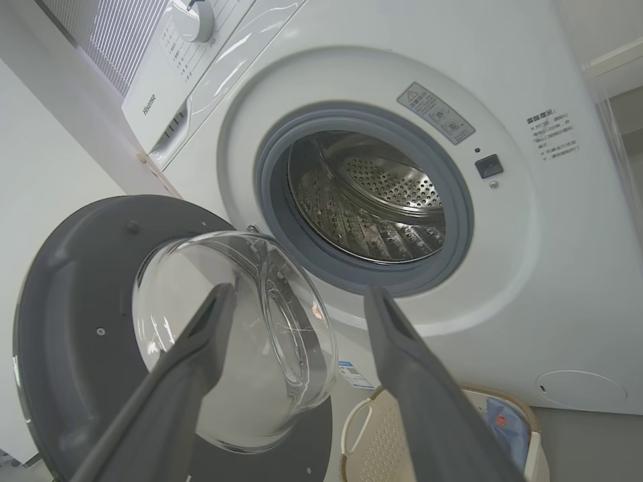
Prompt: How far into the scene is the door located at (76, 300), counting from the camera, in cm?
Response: Approximately 24.5 cm.

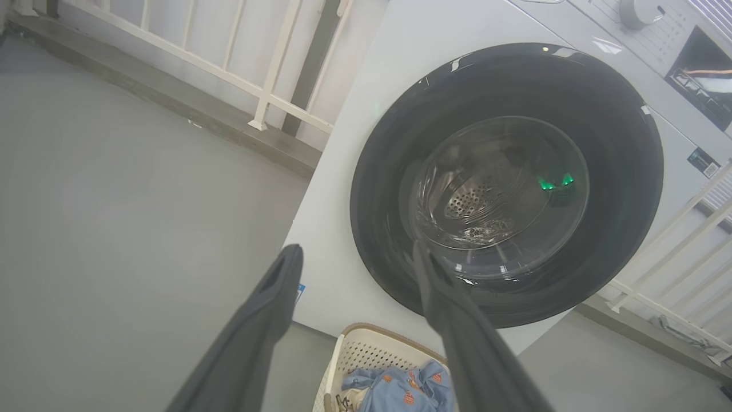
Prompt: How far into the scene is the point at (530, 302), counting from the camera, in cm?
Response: Approximately 49.9 cm.

